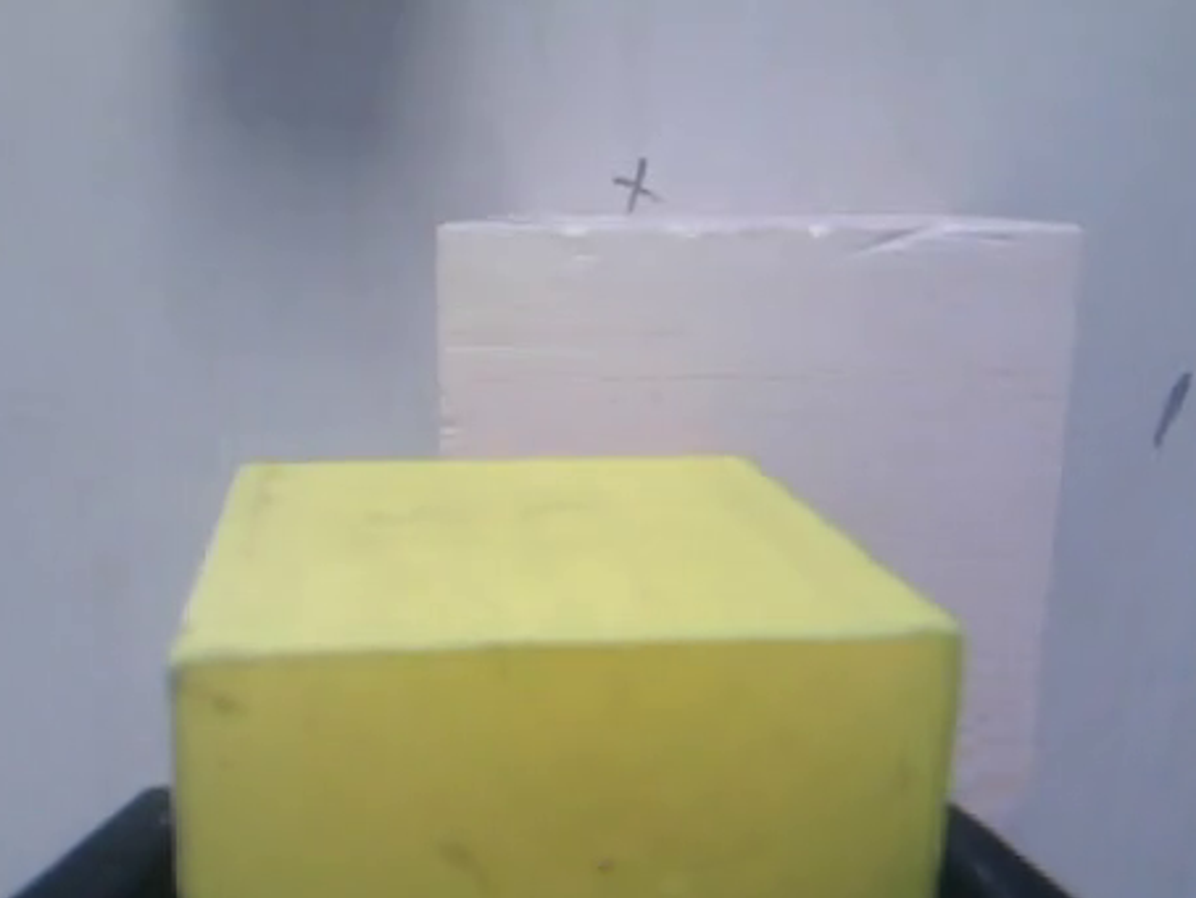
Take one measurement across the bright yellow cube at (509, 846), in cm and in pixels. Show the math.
True size ≈ 5.2 cm
Edge pixels: (180, 846), (939, 846)
Size in pixels = 939 - 180 = 759 px
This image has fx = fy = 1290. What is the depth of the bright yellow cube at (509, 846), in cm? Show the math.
Distance from the camera = focal length * true size / size in pixels = 1290 * 5.2 / 759 = 8.8 cm
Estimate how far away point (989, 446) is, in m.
0.165
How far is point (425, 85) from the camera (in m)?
0.240
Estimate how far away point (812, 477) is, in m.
0.167
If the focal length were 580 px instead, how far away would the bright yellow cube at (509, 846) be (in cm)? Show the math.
Distance from the camera = focal length * true size / size in pixels = 580 * 5.2 / 759 = 4.0 cm
